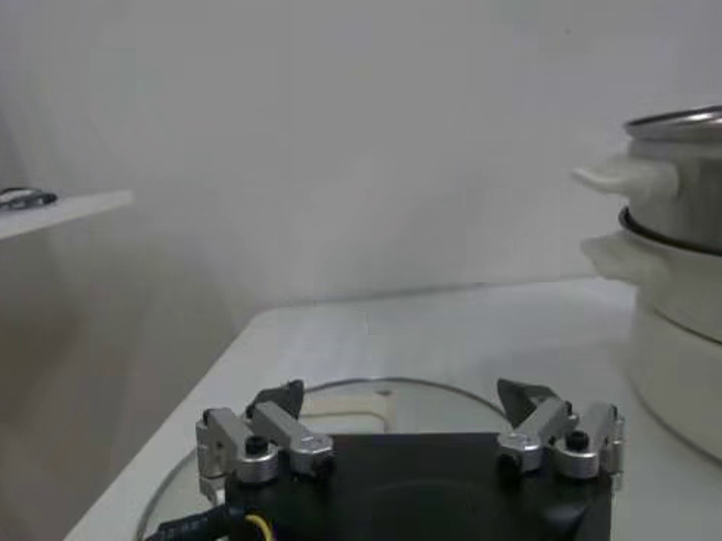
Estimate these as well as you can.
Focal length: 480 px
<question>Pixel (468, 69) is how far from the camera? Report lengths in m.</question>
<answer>approx. 0.620 m</answer>
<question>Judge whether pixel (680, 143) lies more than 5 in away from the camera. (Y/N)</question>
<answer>Y</answer>
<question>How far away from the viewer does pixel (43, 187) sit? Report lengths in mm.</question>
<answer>approx. 738 mm</answer>
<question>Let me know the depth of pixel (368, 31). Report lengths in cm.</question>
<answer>approx. 62.2 cm</answer>
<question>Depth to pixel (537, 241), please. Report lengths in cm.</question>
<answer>approx. 67.2 cm</answer>
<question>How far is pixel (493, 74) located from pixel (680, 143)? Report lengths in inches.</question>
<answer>approx. 15.2 in</answer>
